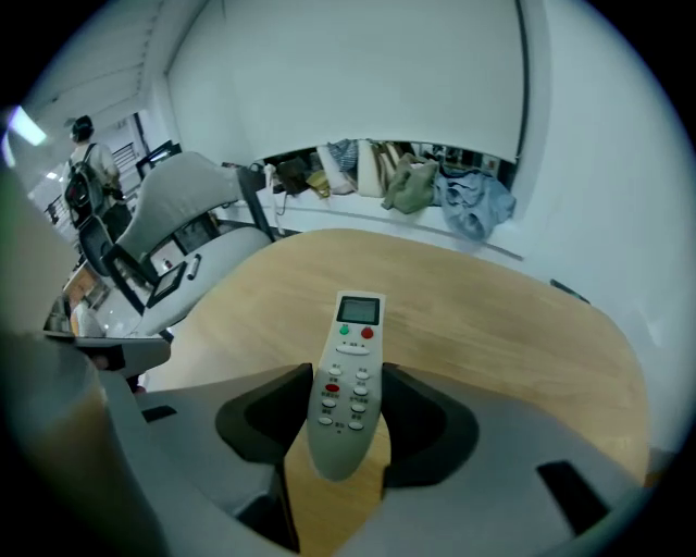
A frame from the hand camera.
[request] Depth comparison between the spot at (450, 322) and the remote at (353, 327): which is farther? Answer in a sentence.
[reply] Between the spot at (450, 322) and the remote at (353, 327), the greater distance from the camera belongs to the spot at (450, 322).
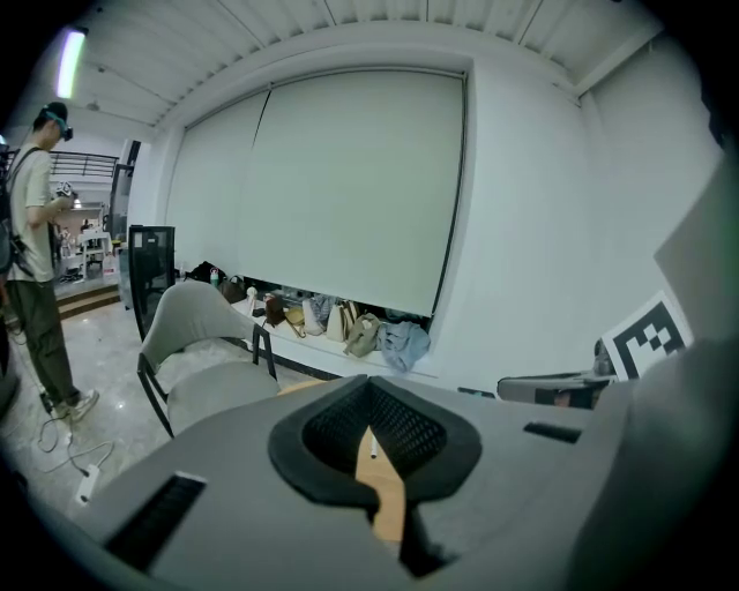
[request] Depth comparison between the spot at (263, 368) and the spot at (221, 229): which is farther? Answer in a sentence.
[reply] Between the spot at (263, 368) and the spot at (221, 229), the greater distance from the camera belongs to the spot at (221, 229).
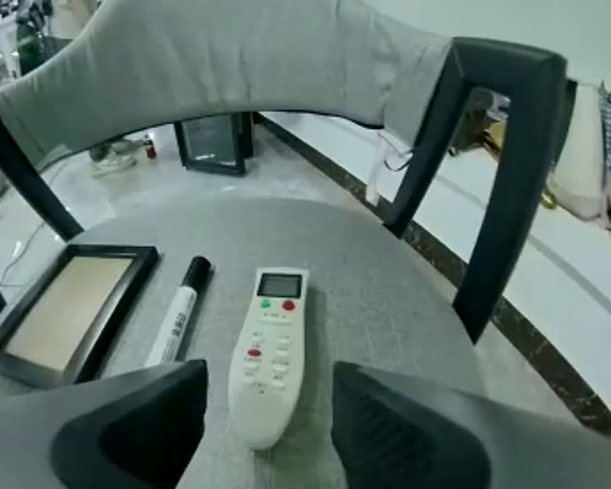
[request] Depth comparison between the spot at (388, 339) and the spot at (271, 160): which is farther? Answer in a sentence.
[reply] Between the spot at (388, 339) and the spot at (271, 160), the greater distance from the camera belongs to the spot at (271, 160).
